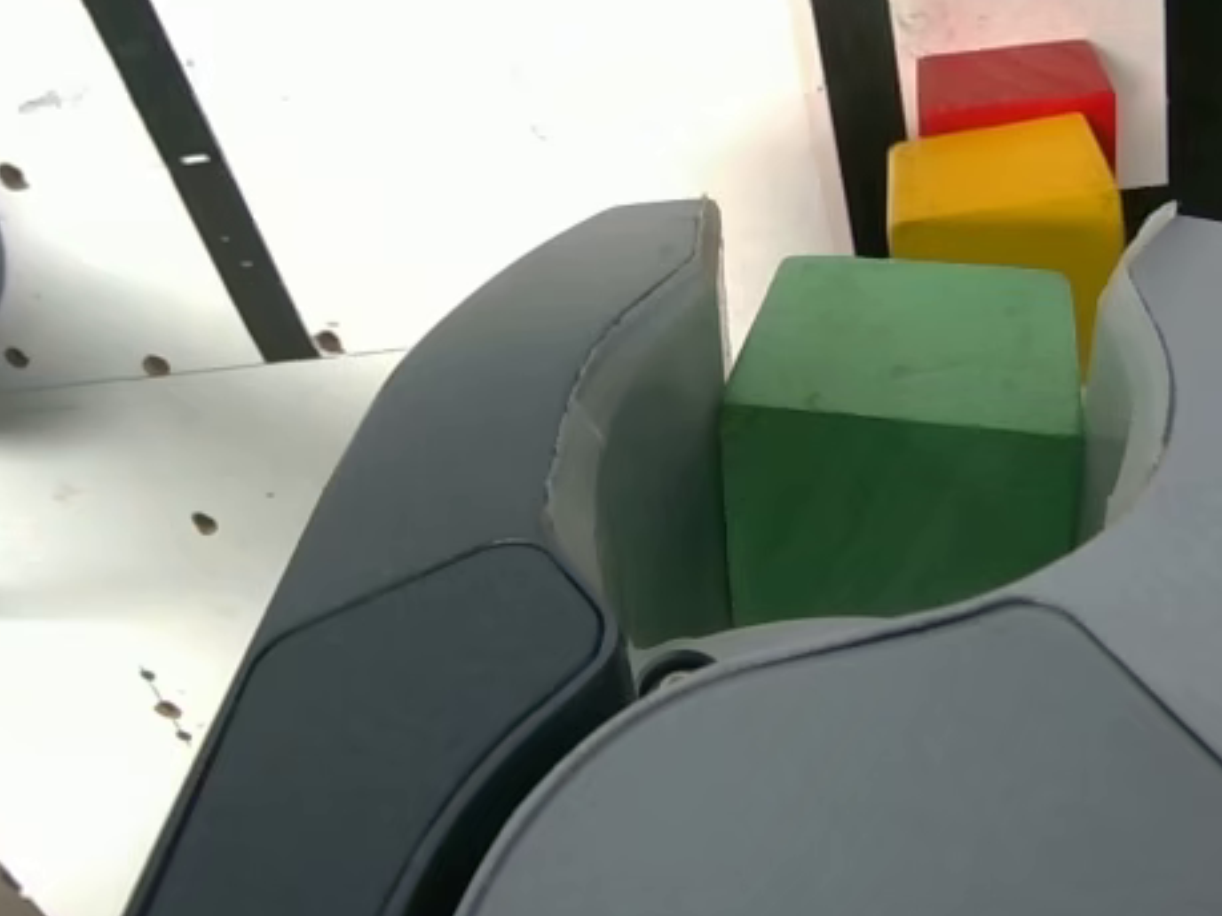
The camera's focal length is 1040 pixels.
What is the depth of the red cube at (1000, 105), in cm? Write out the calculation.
Physical span ~ 3.9 cm
Edges: (919, 105), (1114, 105)
Apparent span = 1114 - 919 = 195 px
Distance from the camera = focal length * physical span / apparent span = 1040 * 3.9 / 195 = 20.8 cm
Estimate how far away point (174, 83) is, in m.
0.28
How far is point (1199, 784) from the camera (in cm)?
5.2
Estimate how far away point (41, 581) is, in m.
0.40
